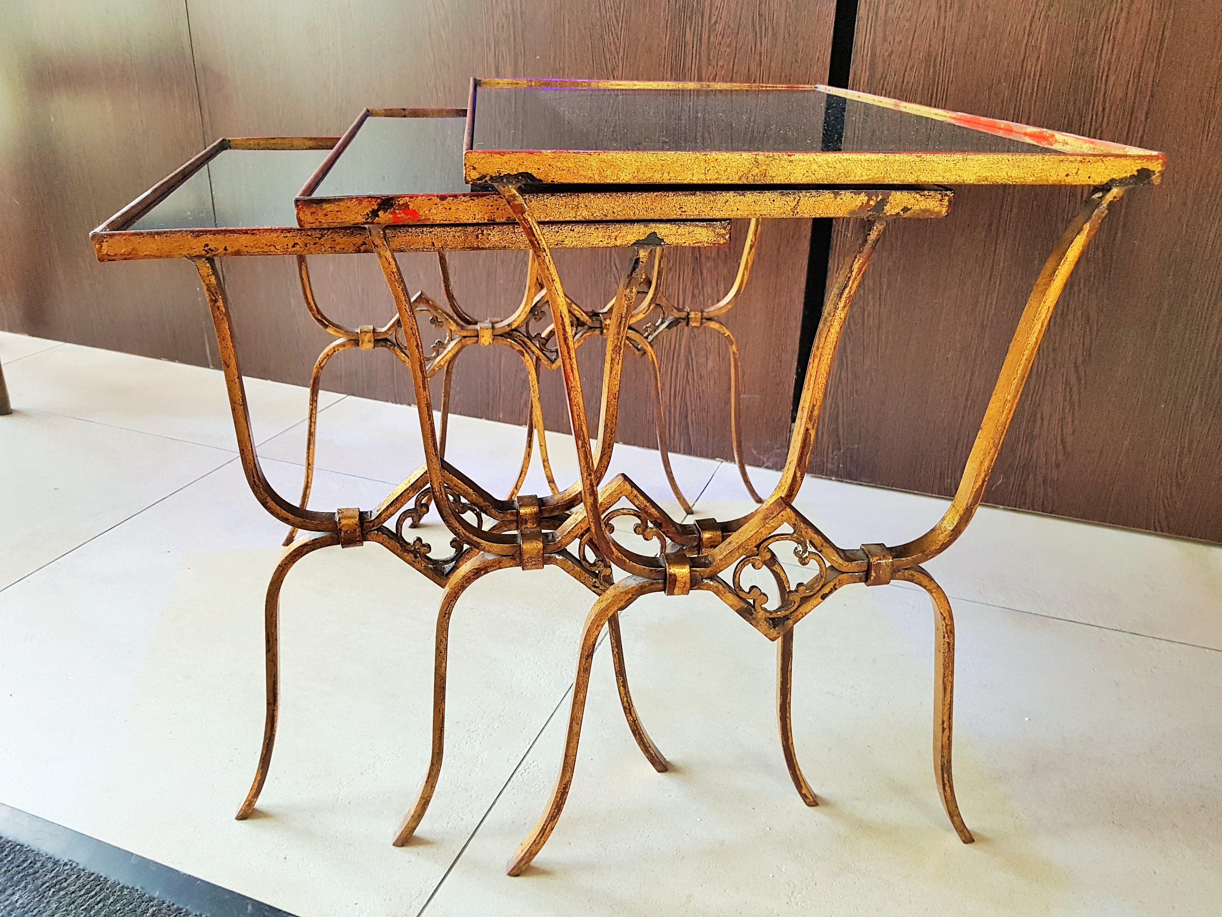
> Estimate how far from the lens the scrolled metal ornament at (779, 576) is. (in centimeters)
roughly 92.4 centimetres
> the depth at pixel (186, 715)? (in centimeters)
roughly 111.0 centimetres
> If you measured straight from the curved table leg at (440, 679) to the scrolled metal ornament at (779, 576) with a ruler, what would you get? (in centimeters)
roughly 24.7 centimetres
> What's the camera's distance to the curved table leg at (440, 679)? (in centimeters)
roughly 95.8 centimetres
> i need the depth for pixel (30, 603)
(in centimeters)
roughly 126.5 centimetres
